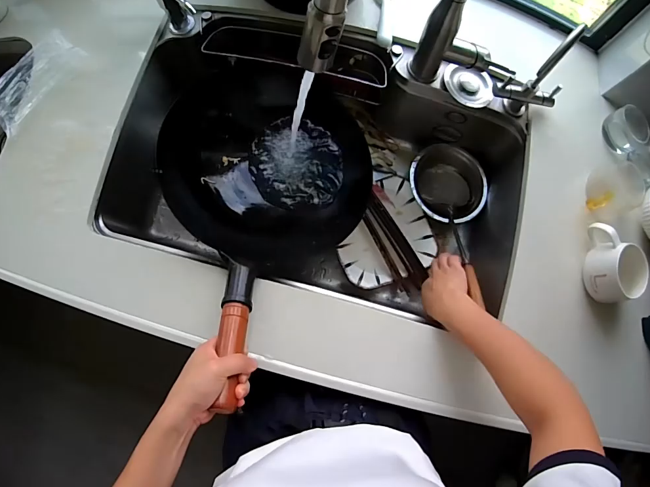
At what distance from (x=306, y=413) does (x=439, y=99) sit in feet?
1.672

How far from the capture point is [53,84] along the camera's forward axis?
20.76 inches

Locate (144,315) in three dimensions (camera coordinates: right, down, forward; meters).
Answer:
(-0.240, 0.093, 0.493)

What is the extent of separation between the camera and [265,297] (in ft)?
1.693

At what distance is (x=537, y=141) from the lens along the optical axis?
0.556 m

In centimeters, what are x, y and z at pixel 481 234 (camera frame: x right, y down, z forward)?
(29.3, -2.2, 71.5)

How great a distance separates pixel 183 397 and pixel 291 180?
0.388 meters

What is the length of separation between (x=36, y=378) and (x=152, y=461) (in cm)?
165.0

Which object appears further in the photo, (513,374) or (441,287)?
(441,287)

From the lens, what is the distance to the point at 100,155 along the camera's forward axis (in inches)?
21.14

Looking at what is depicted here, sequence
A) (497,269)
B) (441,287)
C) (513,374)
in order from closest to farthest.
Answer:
(513,374)
(441,287)
(497,269)

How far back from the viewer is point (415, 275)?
2.337 feet

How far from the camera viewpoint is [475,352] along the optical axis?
44.8cm

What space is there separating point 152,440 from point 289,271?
395 millimetres

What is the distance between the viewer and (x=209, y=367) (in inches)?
15.35

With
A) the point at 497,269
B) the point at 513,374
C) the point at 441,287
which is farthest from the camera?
the point at 497,269

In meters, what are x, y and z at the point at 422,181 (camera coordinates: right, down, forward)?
(0.194, -0.124, 0.780)

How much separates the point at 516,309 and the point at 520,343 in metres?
0.138

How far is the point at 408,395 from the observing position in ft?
1.720

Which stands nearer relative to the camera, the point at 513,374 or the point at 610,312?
the point at 513,374

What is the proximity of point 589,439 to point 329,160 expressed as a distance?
1.756 ft

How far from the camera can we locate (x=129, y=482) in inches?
13.16
